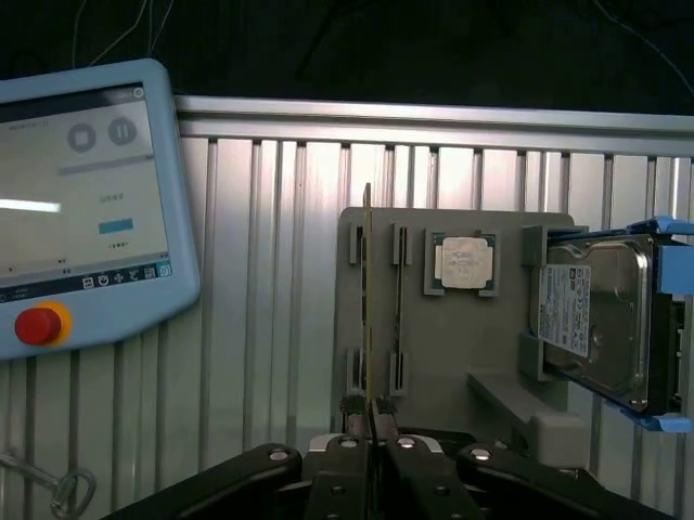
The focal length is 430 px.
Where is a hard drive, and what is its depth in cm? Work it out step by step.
Pixel: (605, 325)
Endpoints: (605, 236), (608, 397)
Apparent size = √((608 - 605)² + (397 - 236)²) = 161 px
Real size ≈ 10.2 cm
Distance = focal length · real size / apparent size = 430 · 10.2 / 161 = 27.2 cm
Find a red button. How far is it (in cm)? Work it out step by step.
Pixel: (37, 325)
Endpoints: (37, 308), (37, 345)
Apparent size = 345 - 308 = 37 px
Real size ≈ 2.8 cm
Distance = focal length · real size / apparent size = 430 · 2.8 / 37 = 32.5 cm
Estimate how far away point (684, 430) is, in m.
0.22
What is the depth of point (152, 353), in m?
0.38
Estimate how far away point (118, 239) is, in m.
0.35
